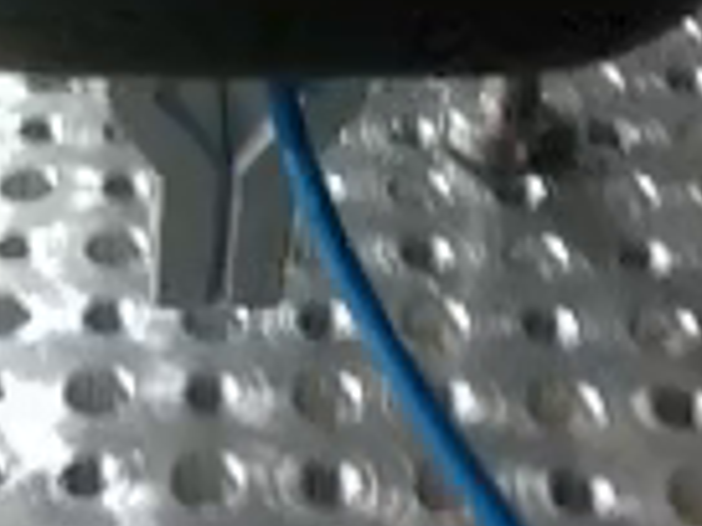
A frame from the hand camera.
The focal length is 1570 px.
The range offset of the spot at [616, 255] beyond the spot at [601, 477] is 3 centimeters.
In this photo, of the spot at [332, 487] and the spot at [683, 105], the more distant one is the spot at [683, 105].
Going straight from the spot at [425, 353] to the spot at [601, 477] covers 3 centimeters.
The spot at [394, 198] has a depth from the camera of 23 centimeters.
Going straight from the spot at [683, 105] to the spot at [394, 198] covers 5 centimeters.
